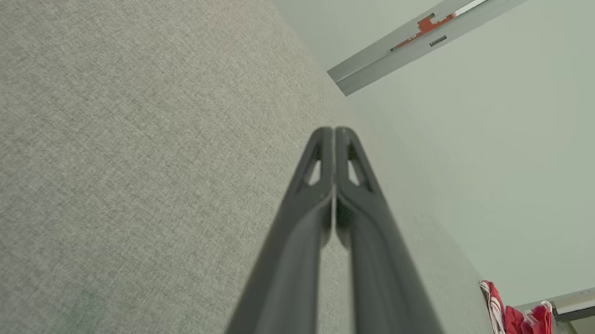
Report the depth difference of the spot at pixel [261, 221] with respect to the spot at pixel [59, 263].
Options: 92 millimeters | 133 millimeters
92 millimeters
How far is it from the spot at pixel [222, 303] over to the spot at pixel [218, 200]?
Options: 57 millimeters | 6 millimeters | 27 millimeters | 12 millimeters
57 millimeters
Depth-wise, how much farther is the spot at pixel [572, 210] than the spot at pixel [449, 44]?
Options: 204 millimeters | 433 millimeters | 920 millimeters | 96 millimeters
204 millimeters
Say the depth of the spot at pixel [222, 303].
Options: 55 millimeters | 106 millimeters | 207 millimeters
207 millimeters
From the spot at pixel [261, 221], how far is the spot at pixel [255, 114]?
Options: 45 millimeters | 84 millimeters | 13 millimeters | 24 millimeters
84 millimeters
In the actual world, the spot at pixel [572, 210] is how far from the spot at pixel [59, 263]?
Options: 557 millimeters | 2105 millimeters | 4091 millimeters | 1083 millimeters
1083 millimeters
